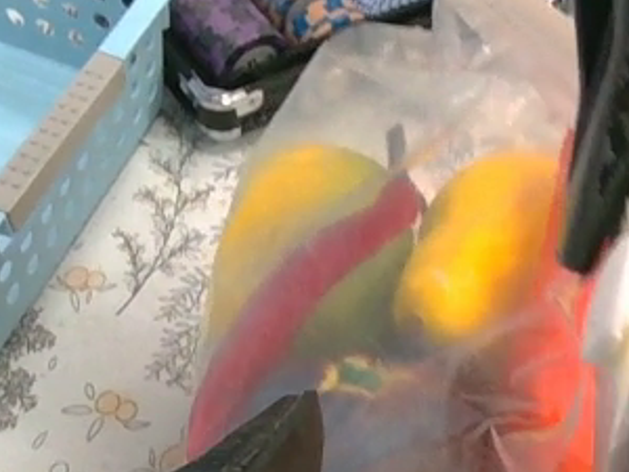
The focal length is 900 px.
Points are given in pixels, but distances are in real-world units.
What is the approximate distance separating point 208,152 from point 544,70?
27.0 cm

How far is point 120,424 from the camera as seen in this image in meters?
0.365

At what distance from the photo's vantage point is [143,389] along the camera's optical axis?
0.374m

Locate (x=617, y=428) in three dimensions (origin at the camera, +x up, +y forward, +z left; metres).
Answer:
(-0.031, 0.138, -0.049)

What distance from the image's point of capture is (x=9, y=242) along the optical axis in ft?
1.133

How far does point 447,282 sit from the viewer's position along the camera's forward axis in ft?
0.582

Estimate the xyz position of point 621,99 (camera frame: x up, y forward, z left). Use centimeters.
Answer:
(1.8, 11.4, -4.0)

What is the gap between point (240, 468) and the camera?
0.110 meters

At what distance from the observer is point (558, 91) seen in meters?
0.194

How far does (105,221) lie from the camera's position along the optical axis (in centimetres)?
42.2

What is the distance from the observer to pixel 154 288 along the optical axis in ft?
1.323

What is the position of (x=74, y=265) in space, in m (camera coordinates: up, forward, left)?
(-0.013, 0.408, 0.099)

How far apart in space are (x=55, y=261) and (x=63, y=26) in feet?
0.391

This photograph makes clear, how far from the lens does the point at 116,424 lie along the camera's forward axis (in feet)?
1.198
